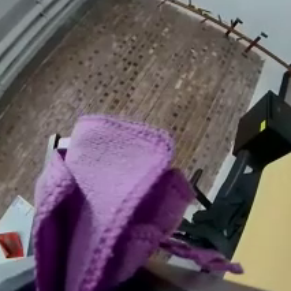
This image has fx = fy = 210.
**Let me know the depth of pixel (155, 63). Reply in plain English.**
Around 6.9 ft.

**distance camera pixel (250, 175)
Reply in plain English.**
4.1 ft.

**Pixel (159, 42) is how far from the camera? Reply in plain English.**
Depth: 7.2 ft.

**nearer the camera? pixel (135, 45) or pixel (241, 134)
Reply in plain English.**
pixel (241, 134)

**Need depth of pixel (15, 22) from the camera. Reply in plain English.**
Its depth is about 5.6 ft.

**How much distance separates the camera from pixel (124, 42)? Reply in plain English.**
That's 6.9 ft.

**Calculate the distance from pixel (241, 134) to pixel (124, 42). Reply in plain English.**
Estimated: 4.8 ft.

